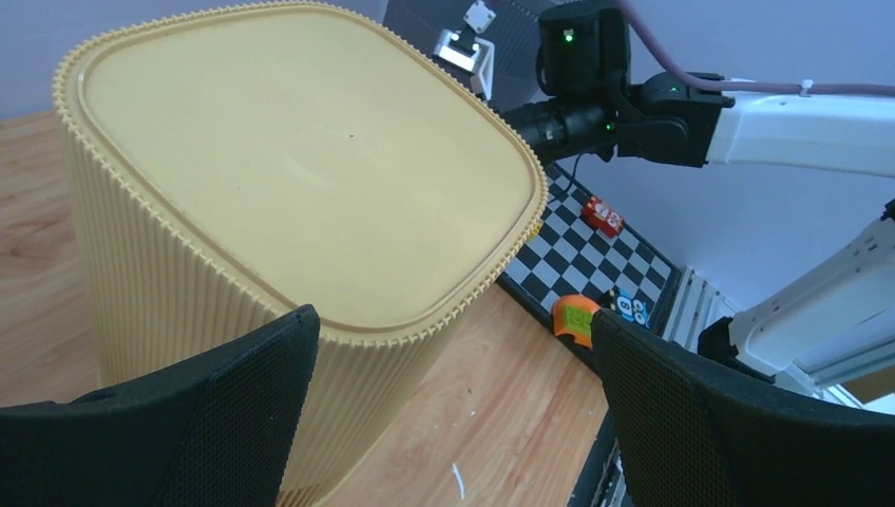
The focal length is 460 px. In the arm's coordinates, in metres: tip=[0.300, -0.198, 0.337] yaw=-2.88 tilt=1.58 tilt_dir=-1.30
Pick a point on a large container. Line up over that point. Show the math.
Large container: at (300, 174)
Going straight down, the gripper lands at: (388, 403)
Offset right in the picture ≈ -0.063 m
Offset up in the picture ≈ 0.074 m
Picture right, in the arm's axes = (cos(yaw), sin(yaw)) = (cos(-2.88), sin(-2.88)) = (-0.966, -0.259)
Picture up, in the arm's axes = (-sin(yaw), cos(yaw)) = (0.259, -0.966)
Move = offset right * picture right + offset up * picture up = -0.063 * (-0.966, -0.259) + 0.074 * (0.259, -0.966) = (0.080, -0.055) m
New position = tip + move = (0.300, -0.198) + (0.080, -0.055) = (0.380, -0.253) m
Distance to move = sqrt(0.080^2 + (-0.055)^2) = 0.097 m
Lined up before the move (within 0.02 m)? 0.097 >= 0.02, so no
